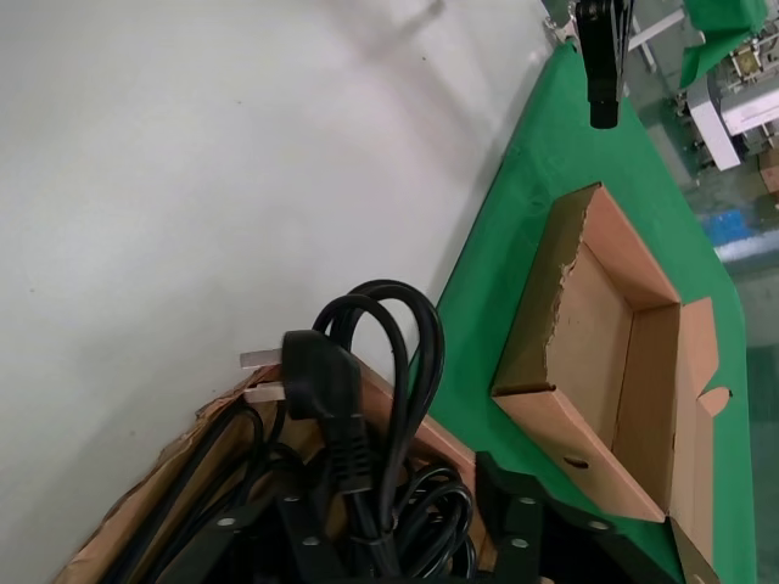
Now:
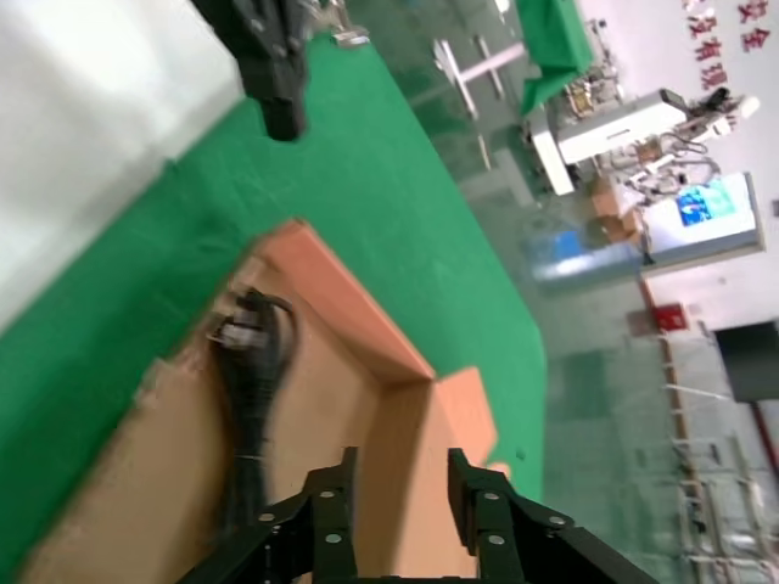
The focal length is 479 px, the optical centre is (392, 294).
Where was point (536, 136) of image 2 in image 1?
[693, 108]
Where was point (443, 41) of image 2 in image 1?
hidden
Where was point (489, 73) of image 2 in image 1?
[640, 47]
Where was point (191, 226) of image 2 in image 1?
[529, 190]
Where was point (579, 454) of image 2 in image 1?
[751, 449]
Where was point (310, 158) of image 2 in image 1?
[575, 142]
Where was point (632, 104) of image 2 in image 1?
out of view
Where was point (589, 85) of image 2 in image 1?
[757, 43]
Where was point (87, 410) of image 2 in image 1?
[508, 293]
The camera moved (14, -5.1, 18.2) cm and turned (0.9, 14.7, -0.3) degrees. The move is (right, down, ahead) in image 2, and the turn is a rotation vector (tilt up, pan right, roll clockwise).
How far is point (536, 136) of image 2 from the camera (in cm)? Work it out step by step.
Same point in image 1: (693, 108)
Lens distortion: small
Corrected for the turn = (693, 108) rotated by (-0.9, -14.7, 0.3) degrees = (542, 138)
Shift in x = 542 - 536 = 6 px, too small to triangulate
Depth ≈ 433.0 cm
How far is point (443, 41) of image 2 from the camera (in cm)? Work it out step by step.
Same point in image 1: hidden, so can't triangulate
Depth ≈ 316.4 cm
